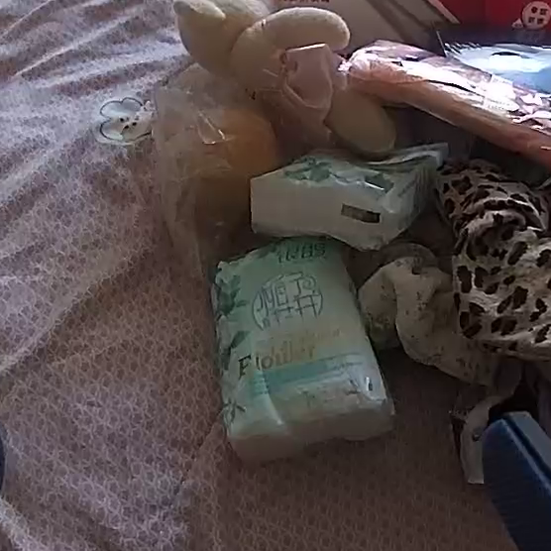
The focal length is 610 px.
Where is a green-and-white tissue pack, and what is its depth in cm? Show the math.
Position in the image: (300, 375)
Edge pixels: (220, 370), (364, 327)
Apparent size = √((364 − 220)² + (370 − 327)²) = 150 px
Actual size ≈ 5.0 cm
Depth = focal length × actual size ÷ apparent size = 610 × 5.0 ÷ 150 = 20.3 cm
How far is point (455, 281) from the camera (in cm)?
17.9
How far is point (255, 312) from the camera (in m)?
0.21
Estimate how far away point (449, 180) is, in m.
0.21
